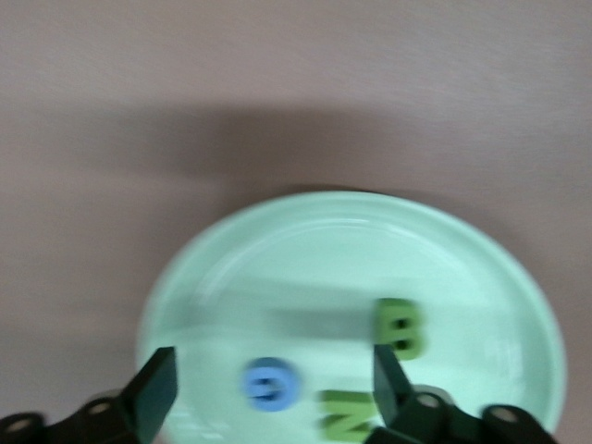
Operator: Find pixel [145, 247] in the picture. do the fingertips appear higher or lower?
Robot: Lower.
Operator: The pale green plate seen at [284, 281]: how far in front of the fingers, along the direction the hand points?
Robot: 2.0 centimetres.
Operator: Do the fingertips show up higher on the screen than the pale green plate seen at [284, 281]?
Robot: No.
